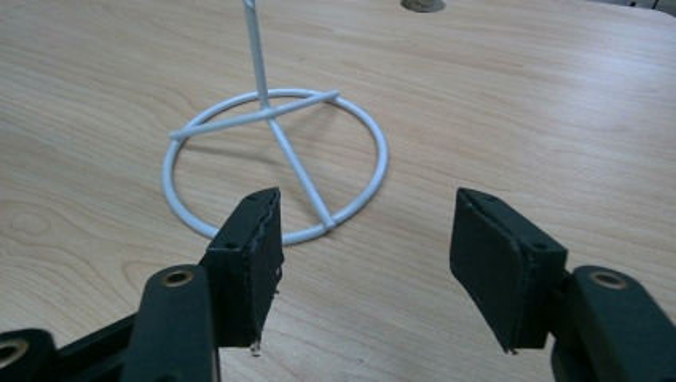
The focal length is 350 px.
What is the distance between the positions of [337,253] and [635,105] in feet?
0.808

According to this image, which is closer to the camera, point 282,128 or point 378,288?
point 378,288

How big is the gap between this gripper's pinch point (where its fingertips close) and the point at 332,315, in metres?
0.060

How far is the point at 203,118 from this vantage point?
23.7 cm

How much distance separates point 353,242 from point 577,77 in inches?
9.44

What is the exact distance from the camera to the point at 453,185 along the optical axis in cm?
19.8

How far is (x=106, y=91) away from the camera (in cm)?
26.5

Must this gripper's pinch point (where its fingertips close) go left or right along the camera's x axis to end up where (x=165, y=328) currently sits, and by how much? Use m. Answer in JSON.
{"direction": "left", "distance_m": 0.036}

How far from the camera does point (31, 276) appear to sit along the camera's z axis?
0.162 meters

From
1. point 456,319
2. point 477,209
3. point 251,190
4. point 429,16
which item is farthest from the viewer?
point 429,16

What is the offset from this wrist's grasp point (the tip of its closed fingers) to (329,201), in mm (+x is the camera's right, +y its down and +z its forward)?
(-13, -1, 78)

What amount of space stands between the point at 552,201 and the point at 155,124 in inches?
9.96

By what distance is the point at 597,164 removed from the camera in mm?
208

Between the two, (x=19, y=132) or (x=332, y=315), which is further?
(x=19, y=132)

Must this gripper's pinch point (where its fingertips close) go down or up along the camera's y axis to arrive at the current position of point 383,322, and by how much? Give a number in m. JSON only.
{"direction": "down", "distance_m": 0.049}

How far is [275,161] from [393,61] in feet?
0.488

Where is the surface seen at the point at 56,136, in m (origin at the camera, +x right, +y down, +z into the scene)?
(-0.188, -0.037, 0.230)

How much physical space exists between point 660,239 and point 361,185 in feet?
0.502

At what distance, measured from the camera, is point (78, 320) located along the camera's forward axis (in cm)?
14.8

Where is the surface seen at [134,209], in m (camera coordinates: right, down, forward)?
(-0.111, 0.010, 0.188)

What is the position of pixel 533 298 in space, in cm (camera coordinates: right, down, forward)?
(4.0, 2.2, 7.1)

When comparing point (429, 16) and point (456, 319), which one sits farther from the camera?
point (429, 16)

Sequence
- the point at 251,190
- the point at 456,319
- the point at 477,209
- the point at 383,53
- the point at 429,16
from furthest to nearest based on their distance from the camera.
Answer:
the point at 429,16 > the point at 383,53 > the point at 251,190 > the point at 456,319 > the point at 477,209

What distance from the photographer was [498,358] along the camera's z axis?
13.6 cm

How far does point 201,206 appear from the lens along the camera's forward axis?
189mm

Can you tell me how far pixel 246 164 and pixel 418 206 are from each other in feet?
0.343

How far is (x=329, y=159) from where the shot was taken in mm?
212
